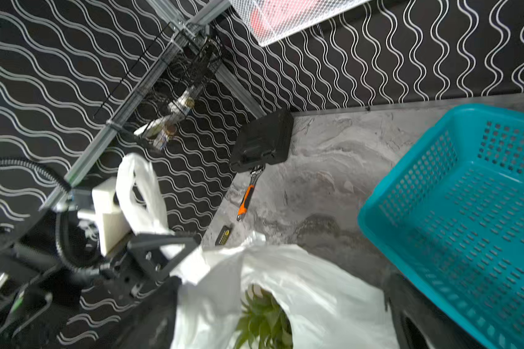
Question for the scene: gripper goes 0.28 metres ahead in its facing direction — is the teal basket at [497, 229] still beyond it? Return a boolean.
false

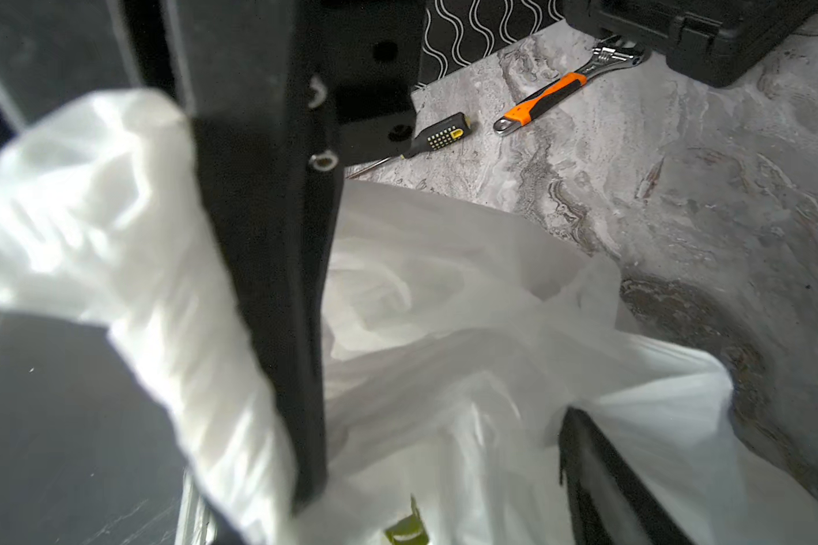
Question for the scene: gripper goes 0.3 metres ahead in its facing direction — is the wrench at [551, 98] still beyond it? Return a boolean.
true

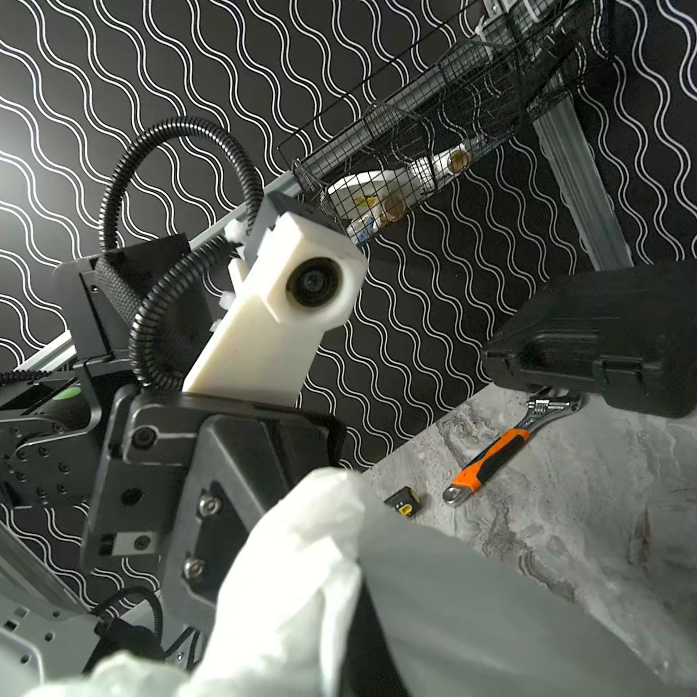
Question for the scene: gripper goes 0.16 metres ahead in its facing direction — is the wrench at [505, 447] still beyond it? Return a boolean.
true

